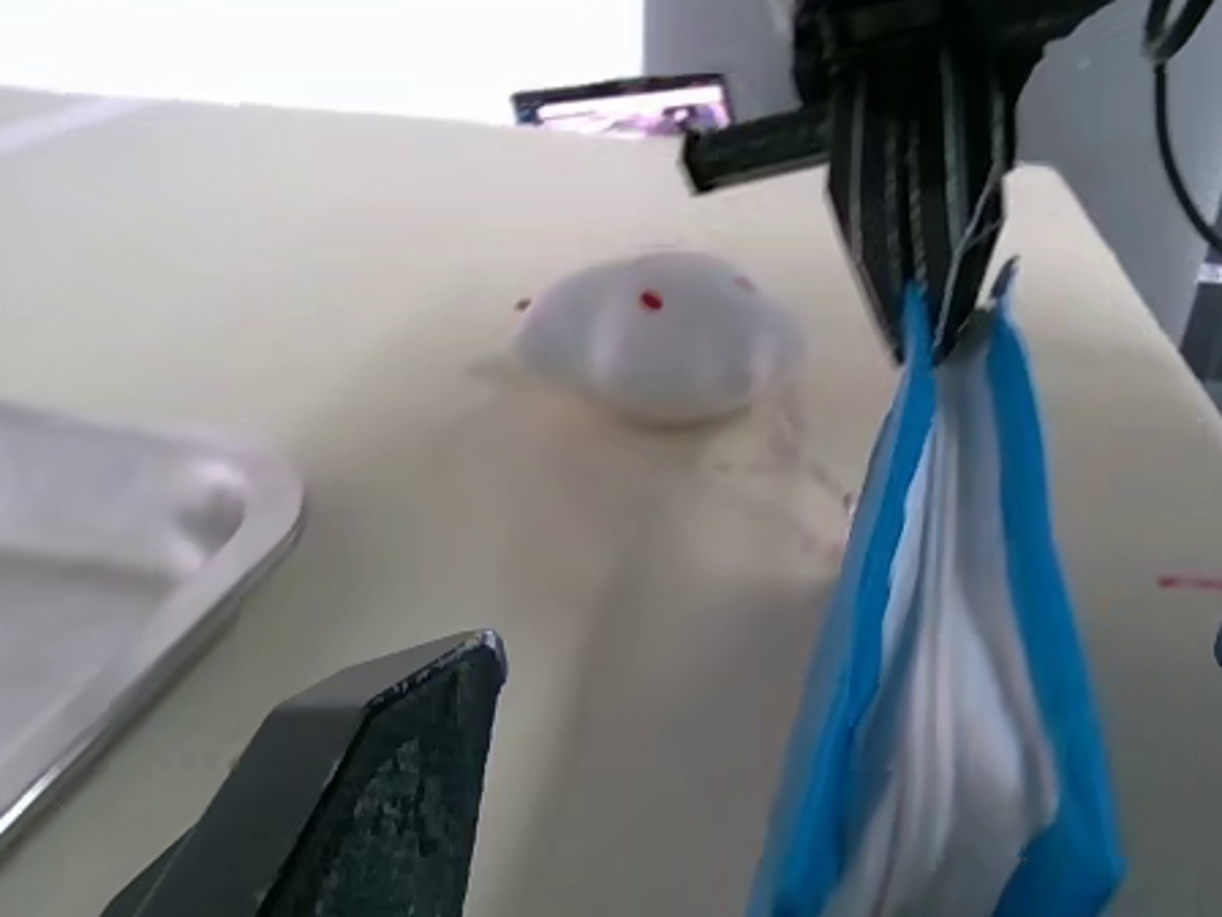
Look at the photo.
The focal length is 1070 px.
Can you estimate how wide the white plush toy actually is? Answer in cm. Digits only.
7.3

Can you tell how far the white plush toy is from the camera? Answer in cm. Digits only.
32.3

